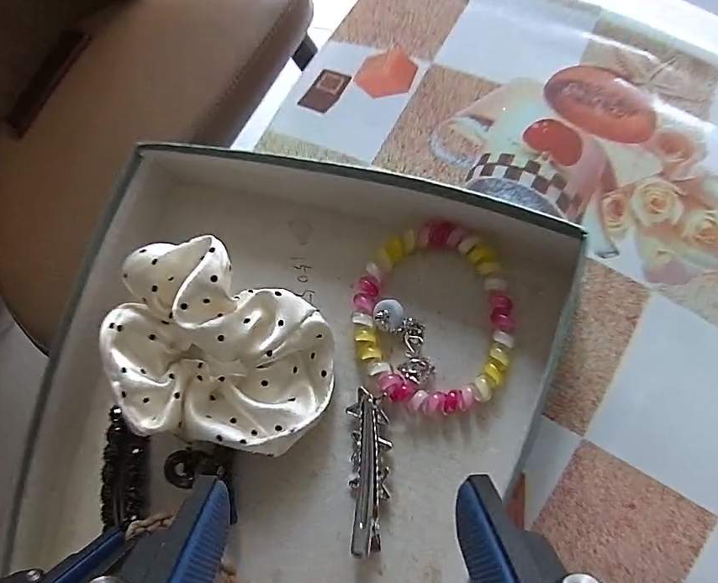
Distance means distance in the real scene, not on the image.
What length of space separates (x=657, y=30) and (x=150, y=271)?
253 mm

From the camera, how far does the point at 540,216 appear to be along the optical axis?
162 millimetres

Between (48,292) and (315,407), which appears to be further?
(48,292)

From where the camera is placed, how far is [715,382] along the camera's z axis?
0.156m

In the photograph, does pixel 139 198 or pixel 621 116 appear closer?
pixel 621 116

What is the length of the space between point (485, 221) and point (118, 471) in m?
0.192

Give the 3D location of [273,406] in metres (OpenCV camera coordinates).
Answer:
(-0.031, 0.041, 0.182)

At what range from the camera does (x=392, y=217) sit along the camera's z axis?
0.661 ft

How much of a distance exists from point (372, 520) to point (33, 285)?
457 millimetres

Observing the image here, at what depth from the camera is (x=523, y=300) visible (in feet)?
0.597

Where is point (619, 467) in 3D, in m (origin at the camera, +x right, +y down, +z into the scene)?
(0.094, 0.060, 0.161)

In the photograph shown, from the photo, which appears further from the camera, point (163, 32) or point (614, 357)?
point (163, 32)

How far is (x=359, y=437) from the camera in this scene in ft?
0.612

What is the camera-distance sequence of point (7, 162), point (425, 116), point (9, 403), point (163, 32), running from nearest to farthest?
point (425, 116) < point (163, 32) < point (7, 162) < point (9, 403)

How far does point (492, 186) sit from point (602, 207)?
0.151 feet

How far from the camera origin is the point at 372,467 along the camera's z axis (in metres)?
0.180

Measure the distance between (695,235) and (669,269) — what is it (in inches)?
0.77

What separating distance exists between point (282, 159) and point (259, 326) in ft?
0.219

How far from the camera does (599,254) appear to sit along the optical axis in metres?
0.184

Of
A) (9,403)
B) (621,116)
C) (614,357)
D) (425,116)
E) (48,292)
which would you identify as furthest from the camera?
(9,403)

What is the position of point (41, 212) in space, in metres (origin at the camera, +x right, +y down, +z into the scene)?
(-0.344, -0.097, 0.487)

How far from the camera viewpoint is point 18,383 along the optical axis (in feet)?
3.351

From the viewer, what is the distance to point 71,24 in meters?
0.582
